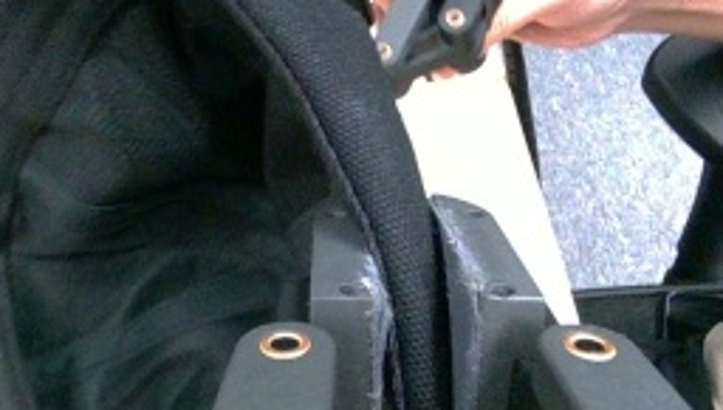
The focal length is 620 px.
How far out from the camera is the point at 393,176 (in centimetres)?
8.7

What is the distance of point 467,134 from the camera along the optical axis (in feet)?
1.11

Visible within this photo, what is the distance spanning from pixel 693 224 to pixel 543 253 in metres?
0.26

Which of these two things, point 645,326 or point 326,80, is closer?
point 326,80

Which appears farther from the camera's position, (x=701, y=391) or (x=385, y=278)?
(x=701, y=391)

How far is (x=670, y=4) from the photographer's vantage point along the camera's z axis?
0.27 m

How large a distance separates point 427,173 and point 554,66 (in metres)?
1.08

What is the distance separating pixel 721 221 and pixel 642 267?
0.64 metres

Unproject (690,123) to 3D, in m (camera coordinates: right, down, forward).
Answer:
(0.176, -0.044, 0.332)

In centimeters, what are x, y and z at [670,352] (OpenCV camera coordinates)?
(21.1, 10.0, 42.2)

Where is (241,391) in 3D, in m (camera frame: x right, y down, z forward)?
(-0.012, 0.019, 0.062)

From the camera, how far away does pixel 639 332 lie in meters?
0.47

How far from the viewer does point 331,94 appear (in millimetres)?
87

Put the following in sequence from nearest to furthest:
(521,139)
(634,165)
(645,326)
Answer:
(521,139)
(645,326)
(634,165)

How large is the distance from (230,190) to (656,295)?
0.41 metres

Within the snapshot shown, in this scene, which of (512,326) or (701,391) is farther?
(701,391)

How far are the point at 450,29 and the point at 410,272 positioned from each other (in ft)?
0.37

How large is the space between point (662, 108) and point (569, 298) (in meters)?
0.13

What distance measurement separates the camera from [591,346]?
7.1 cm

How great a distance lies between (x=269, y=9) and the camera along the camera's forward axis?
0.296 ft

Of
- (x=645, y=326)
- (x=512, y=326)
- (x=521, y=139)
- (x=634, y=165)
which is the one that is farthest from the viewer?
(x=634, y=165)

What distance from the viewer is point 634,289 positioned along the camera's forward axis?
1.648 ft

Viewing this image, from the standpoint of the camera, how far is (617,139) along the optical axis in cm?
119.9
